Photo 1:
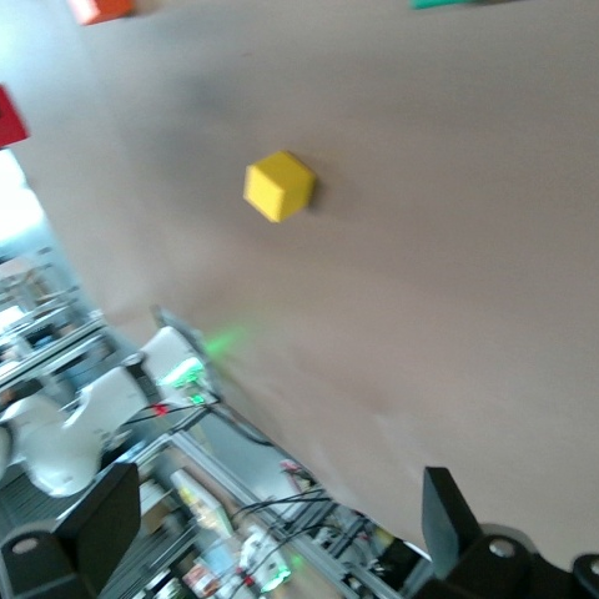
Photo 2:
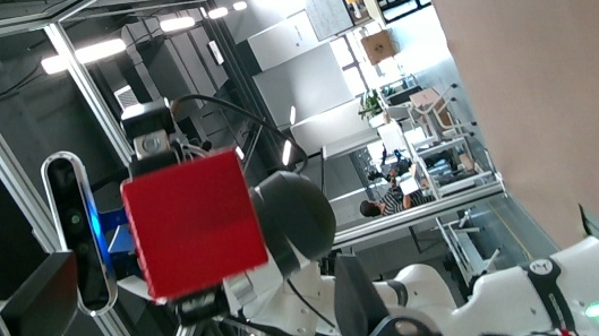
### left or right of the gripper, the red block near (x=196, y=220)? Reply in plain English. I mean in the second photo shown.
left

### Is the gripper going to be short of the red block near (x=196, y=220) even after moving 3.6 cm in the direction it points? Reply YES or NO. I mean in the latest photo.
YES

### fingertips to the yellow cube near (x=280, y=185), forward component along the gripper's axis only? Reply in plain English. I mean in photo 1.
Roughly 35.2 cm ahead of the tips.

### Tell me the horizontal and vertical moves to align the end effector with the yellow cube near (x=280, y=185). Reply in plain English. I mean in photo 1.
Approximately 2.6 cm to the left and 14.0 cm up.

